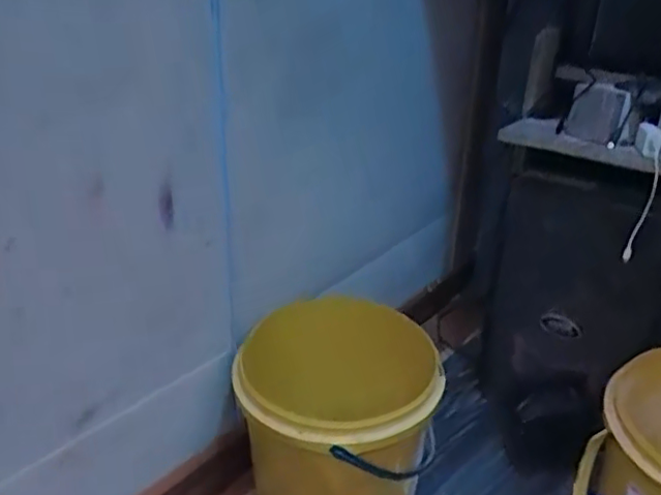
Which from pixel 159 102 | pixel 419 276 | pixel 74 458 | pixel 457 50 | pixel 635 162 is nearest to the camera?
pixel 159 102

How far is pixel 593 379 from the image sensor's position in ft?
3.214

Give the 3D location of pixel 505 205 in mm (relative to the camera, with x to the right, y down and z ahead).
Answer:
(319, -77, 1145)

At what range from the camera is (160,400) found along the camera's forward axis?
0.893m

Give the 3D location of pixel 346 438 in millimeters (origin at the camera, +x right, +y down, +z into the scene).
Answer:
(19, 229, 754)

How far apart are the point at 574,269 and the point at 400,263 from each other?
0.354m

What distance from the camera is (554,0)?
95.5cm

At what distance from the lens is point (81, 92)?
456 mm

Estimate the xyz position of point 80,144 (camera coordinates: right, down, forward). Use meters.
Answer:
(-0.227, -0.094, 0.572)

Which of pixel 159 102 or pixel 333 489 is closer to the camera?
pixel 159 102

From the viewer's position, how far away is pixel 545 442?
100.7cm

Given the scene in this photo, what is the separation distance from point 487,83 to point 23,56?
0.927 meters

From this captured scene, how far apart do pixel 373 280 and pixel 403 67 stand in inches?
16.85

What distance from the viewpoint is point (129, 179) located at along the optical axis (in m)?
0.665

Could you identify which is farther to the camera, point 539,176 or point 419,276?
point 419,276

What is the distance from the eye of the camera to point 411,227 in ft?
4.103

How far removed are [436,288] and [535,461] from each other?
16.97 inches

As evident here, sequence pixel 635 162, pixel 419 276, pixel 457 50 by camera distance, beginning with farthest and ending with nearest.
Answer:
pixel 419 276, pixel 457 50, pixel 635 162

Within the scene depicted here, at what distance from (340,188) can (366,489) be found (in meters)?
0.470

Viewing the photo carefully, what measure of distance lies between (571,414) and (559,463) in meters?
0.079

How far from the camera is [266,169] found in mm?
833

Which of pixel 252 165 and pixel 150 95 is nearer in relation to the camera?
pixel 150 95

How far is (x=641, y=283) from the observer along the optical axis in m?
0.947
